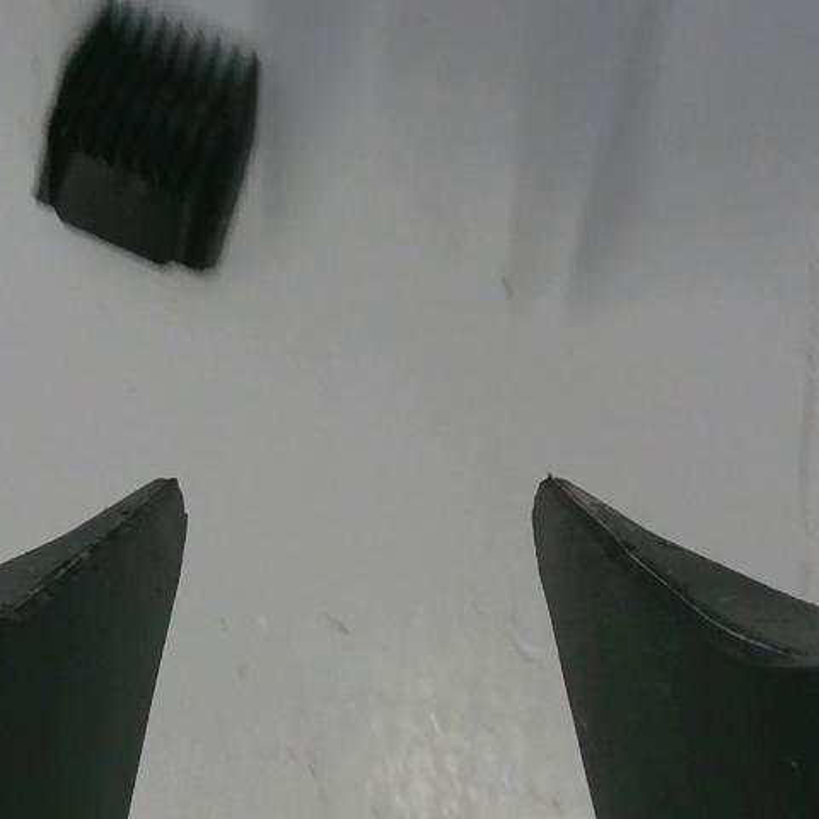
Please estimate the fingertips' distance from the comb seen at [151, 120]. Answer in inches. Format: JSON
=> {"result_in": 3.9}
